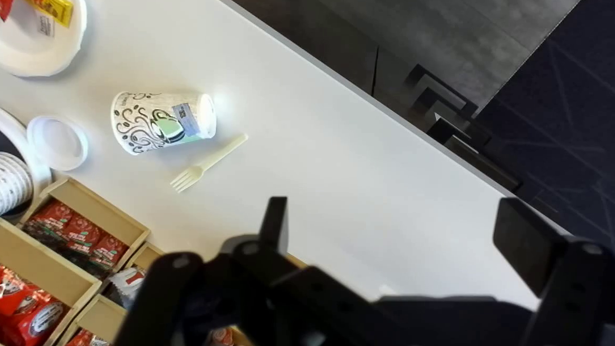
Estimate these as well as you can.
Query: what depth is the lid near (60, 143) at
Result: The distance from the camera to the lid near (60, 143) is 62.5 cm.
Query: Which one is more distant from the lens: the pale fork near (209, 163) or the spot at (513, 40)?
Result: Between the pale fork near (209, 163) and the spot at (513, 40), the object deeper in the scene is the spot at (513, 40).
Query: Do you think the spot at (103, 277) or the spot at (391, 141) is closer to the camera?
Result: Of the spot at (103, 277) and the spot at (391, 141), the camera is closer to the spot at (391, 141).
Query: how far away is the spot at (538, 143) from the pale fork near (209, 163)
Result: A straight line from the pale fork near (209, 163) to the spot at (538, 143) would be 115.5 cm long.
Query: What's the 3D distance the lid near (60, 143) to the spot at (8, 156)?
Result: The distance of the lid near (60, 143) from the spot at (8, 156) is about 8.0 cm.
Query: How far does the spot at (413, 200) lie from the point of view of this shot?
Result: The spot at (413, 200) sits 56.3 cm from the camera.
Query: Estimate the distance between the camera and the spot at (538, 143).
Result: The camera depth at the spot at (538, 143) is 127.9 cm.
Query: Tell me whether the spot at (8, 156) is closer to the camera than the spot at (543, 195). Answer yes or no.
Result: Yes
